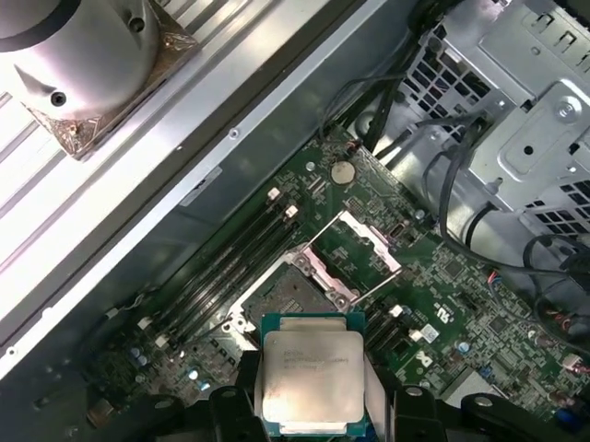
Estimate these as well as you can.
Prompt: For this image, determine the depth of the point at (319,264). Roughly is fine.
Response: Roughly 12 in

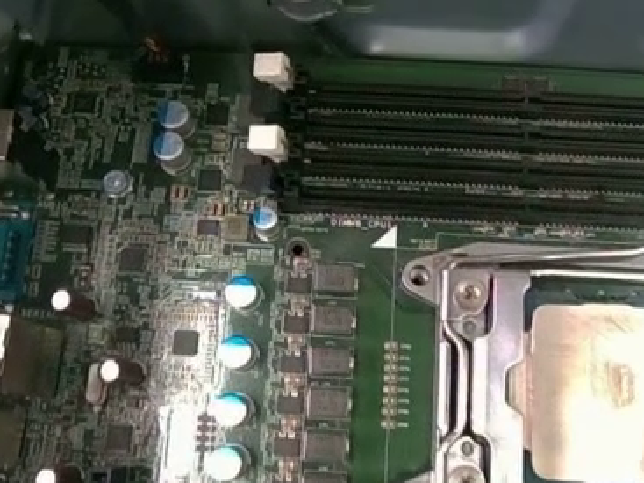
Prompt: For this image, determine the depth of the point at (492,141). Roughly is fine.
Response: Roughly 7 in

